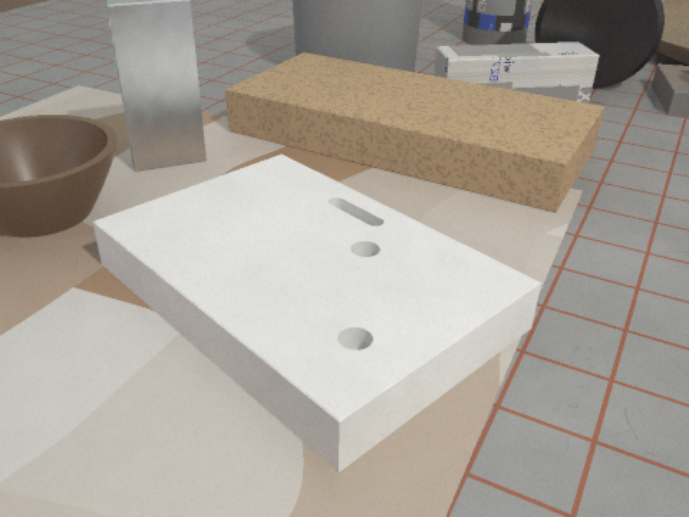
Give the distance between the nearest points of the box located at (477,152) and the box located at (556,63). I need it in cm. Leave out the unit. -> 1.5
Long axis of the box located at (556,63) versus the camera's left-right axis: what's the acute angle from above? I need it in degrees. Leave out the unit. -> 9
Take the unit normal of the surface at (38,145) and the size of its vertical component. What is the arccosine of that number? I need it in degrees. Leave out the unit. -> 64
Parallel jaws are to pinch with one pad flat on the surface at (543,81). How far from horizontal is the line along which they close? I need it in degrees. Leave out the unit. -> 0
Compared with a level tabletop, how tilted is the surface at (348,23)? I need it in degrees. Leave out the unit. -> 88
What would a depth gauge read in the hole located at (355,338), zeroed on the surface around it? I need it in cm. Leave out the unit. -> 0.9
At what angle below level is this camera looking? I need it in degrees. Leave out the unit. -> 33
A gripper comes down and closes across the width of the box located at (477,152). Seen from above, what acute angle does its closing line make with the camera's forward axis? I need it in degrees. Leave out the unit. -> 29
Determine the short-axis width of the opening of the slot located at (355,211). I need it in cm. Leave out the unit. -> 0.8
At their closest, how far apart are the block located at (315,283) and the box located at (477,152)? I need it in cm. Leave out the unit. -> 5.0
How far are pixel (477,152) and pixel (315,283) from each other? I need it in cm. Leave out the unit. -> 14.0
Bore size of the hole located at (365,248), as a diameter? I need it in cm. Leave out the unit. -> 1.2
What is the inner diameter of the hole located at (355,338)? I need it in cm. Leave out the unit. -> 1.2
